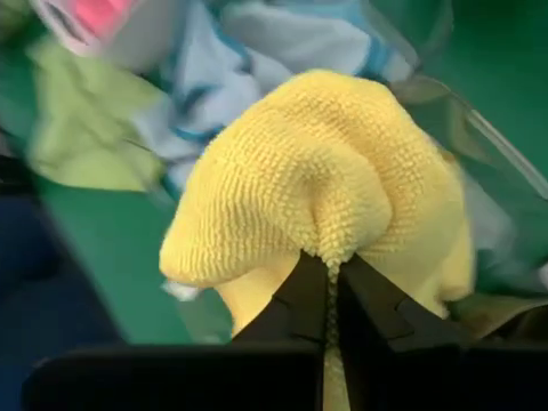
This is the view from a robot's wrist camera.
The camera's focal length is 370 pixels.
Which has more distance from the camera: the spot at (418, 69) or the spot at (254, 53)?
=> the spot at (418, 69)
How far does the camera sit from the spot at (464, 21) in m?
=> roughly 0.32 meters
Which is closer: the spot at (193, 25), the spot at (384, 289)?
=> the spot at (384, 289)
